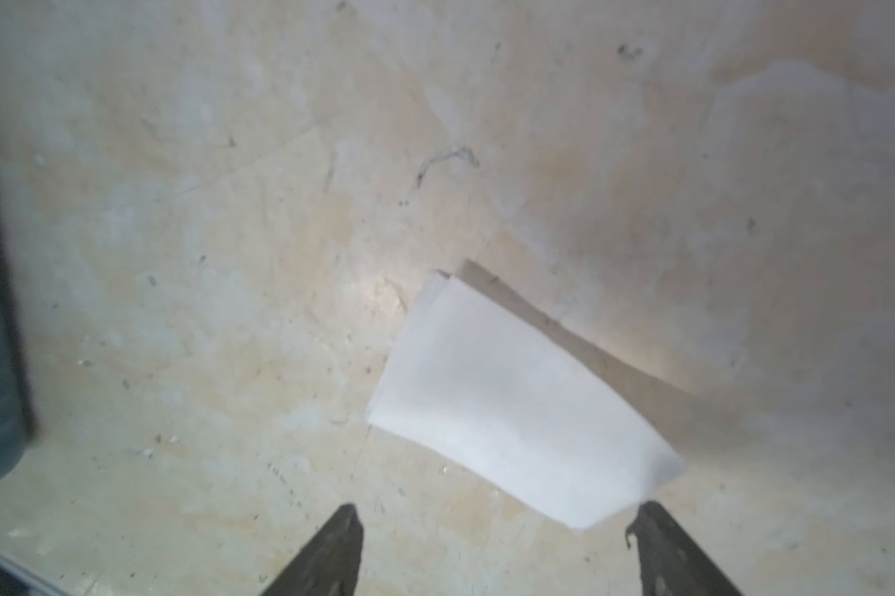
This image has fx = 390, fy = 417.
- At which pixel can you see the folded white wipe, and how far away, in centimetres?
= x=517, y=407, 11.8 centimetres
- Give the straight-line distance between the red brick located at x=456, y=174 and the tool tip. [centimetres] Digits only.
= Red brick not visible.
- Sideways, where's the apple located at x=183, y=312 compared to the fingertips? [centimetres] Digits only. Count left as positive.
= No apple visible.
